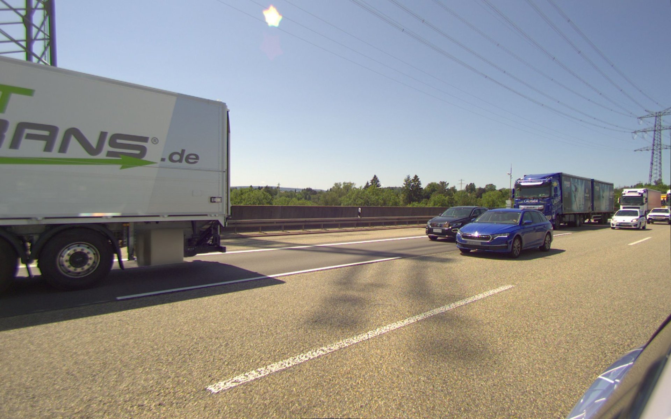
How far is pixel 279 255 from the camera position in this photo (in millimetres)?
10272

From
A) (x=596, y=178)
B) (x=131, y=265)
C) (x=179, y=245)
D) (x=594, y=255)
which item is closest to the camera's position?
(x=179, y=245)

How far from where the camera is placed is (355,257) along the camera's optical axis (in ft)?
32.4

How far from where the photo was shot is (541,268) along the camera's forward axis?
850 cm

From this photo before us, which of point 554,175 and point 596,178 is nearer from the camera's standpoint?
point 554,175

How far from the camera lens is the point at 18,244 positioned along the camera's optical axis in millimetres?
6732

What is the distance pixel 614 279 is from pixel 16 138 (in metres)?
11.2

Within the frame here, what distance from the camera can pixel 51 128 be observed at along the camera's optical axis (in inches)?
224

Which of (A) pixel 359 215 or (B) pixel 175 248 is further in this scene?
(A) pixel 359 215

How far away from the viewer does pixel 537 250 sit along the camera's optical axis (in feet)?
39.0

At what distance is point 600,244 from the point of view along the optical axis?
14.1m

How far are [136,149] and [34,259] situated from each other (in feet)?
8.05

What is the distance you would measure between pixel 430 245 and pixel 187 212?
364 inches

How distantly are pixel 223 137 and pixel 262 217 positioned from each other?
10.9m

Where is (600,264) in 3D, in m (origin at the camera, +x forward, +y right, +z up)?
(9.06, 7.03, -1.48)

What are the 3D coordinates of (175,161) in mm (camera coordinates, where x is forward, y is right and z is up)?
(6997, -3126, 848)

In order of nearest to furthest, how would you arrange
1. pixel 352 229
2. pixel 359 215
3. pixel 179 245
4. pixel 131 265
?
1. pixel 179 245
2. pixel 131 265
3. pixel 352 229
4. pixel 359 215

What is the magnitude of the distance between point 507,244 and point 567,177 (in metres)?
19.6

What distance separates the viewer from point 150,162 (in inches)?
262

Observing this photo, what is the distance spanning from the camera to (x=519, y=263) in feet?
30.1

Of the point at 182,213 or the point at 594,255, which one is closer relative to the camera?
the point at 182,213

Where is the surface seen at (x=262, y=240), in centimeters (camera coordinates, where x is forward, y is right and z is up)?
(1465, -290, -144)

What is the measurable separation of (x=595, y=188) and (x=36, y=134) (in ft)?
123
